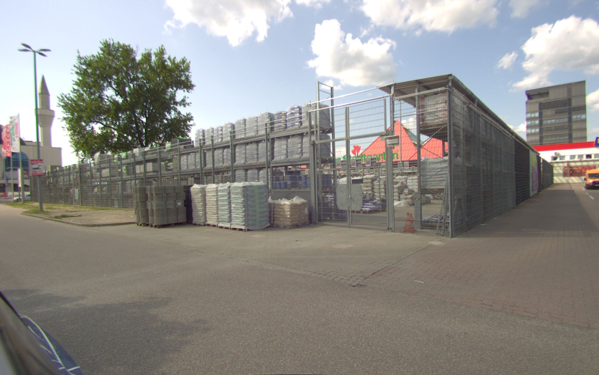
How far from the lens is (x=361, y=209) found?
10447mm

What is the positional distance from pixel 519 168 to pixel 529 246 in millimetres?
16853

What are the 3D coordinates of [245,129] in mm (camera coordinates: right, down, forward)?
(-2417, -2724, 15384)

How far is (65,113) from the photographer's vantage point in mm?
43244

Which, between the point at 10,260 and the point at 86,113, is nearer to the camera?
the point at 10,260

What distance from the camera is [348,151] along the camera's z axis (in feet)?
35.2

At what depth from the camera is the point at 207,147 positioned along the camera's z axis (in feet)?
57.5

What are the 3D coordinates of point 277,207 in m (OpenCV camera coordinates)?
(-0.62, 0.73, 11.40)

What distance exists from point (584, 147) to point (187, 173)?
288 ft

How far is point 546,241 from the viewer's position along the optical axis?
7615mm

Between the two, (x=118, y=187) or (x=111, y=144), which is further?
(x=111, y=144)

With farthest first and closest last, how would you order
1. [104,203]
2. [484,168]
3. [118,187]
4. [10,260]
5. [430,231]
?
[104,203]
[118,187]
[484,168]
[430,231]
[10,260]

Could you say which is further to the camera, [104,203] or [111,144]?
[111,144]

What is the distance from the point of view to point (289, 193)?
13.1 meters

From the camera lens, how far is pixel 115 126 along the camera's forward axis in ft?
135

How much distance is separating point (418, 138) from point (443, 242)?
12.4ft

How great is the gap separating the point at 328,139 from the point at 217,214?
5465 millimetres

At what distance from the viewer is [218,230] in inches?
448

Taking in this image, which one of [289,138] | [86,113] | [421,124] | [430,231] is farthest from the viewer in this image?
[86,113]

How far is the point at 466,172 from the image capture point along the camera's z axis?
9704 millimetres

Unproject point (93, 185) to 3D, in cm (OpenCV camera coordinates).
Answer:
(-1862, -10, 2882)

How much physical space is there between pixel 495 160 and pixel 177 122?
4231cm

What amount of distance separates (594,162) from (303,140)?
80.0m
